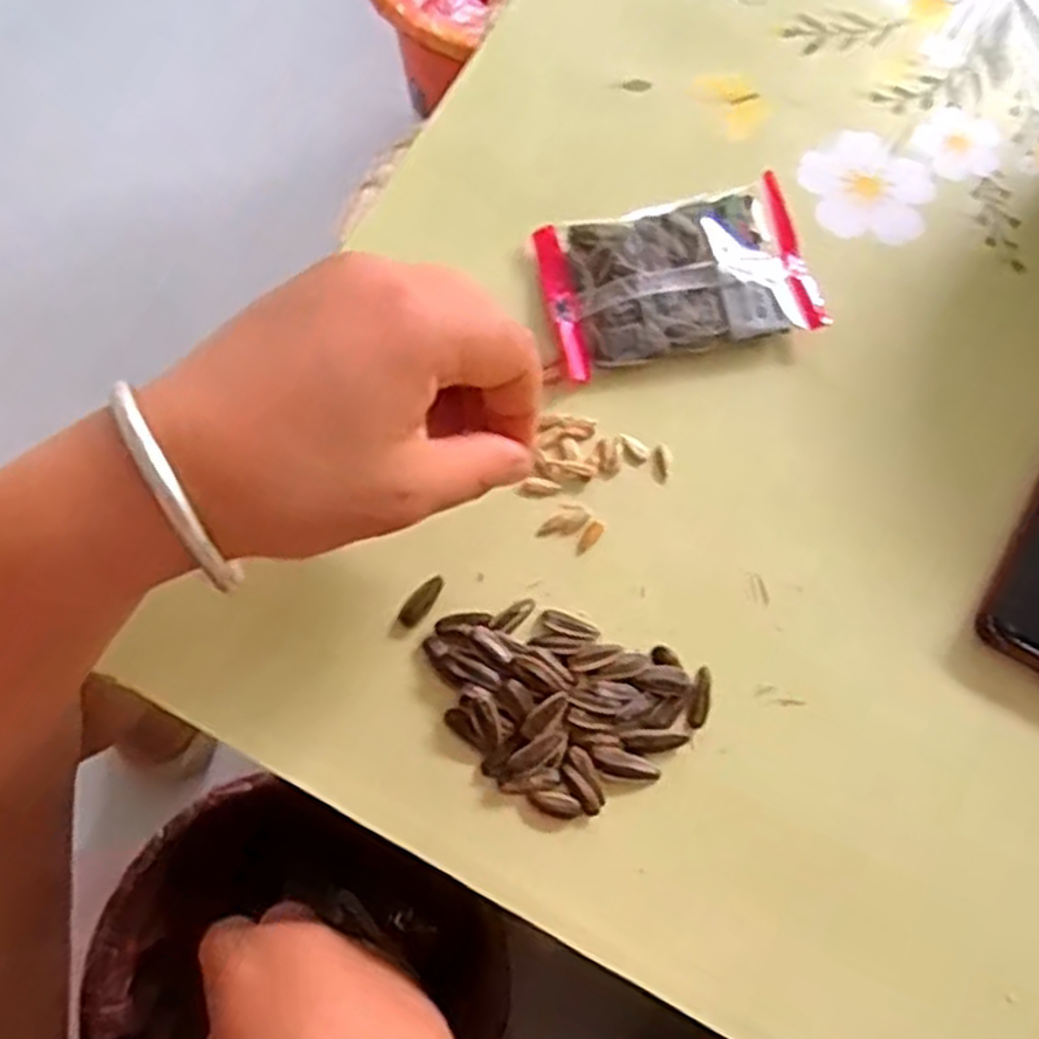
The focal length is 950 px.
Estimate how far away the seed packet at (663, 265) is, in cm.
37.9
